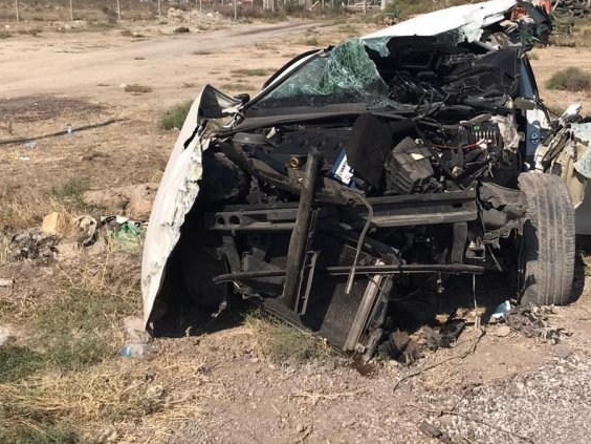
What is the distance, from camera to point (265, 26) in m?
40.6

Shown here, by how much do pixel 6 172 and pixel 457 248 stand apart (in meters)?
6.18

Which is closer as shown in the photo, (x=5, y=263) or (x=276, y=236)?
(x=276, y=236)

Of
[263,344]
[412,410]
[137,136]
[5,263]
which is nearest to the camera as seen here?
[412,410]

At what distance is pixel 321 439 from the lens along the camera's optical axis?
3.56 meters

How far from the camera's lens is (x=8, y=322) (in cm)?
483

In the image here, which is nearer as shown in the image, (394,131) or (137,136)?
(394,131)

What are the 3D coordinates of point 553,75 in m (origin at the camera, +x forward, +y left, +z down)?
(16.59, -5.84, -3.32)

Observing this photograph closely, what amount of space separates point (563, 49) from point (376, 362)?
2323cm

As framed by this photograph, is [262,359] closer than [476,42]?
Yes

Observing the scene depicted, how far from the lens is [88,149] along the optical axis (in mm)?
9819

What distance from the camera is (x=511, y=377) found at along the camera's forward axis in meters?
4.02

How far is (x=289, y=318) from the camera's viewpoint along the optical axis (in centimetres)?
441

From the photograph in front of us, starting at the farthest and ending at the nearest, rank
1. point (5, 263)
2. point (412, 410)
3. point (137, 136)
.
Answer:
point (137, 136)
point (5, 263)
point (412, 410)

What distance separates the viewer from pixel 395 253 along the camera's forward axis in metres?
4.14

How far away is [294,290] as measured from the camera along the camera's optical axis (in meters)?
4.08

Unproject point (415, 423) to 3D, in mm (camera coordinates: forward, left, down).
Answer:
(3630, -582, 973)

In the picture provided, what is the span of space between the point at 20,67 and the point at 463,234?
17.8 metres

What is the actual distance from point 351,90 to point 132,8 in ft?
148

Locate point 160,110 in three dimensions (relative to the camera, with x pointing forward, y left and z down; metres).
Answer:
(12.89, 2.29, -1.90)

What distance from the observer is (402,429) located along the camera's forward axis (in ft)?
11.8

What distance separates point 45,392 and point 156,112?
9215 millimetres

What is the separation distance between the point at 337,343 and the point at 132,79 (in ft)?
46.5
